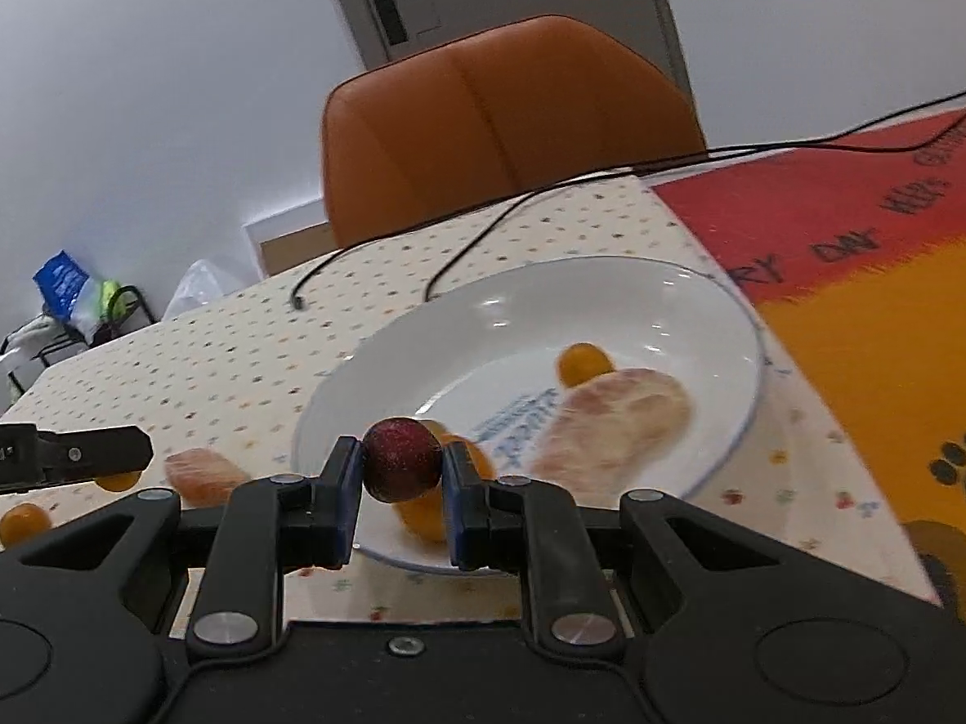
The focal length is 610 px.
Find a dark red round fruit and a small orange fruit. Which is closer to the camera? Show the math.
Dark red round fruit: at (400, 458), depth ~ 12.6 cm
Small orange fruit: at (581, 363), depth ~ 26.0 cm
Comparison: 12.6 < 26.0
Closer to the camera: dark red round fruit
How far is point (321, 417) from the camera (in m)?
0.276
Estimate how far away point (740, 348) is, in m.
0.211
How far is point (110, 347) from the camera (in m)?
0.611
